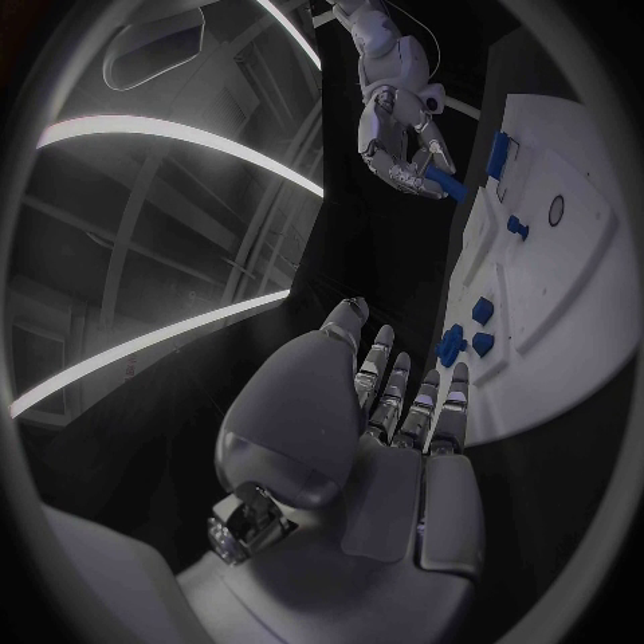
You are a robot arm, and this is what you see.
Estimate depth: the spot at pixel (486, 239). Measure in m. -> About 0.132 m.
